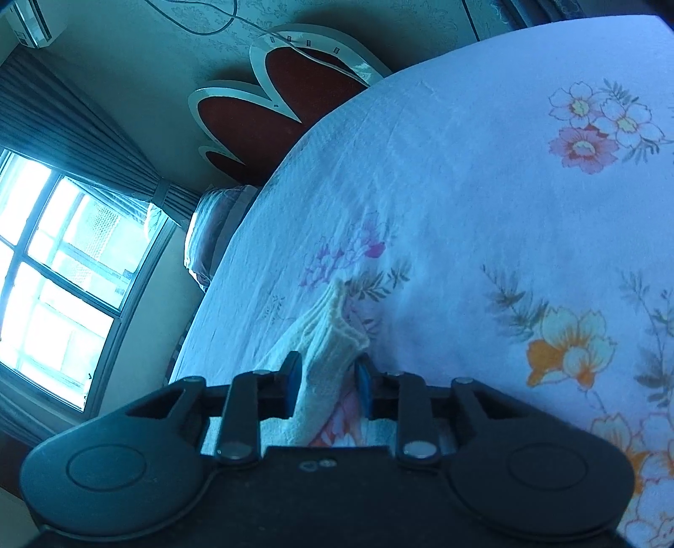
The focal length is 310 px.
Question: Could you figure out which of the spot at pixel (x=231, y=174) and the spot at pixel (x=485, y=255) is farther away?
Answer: spot at pixel (x=231, y=174)

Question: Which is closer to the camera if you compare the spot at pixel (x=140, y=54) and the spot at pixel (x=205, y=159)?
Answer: spot at pixel (x=140, y=54)

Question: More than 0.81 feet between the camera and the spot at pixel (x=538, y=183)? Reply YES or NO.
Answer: NO

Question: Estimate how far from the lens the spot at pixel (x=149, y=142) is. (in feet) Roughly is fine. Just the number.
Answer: 5

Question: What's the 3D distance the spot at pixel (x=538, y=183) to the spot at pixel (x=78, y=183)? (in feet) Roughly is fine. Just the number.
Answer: 7

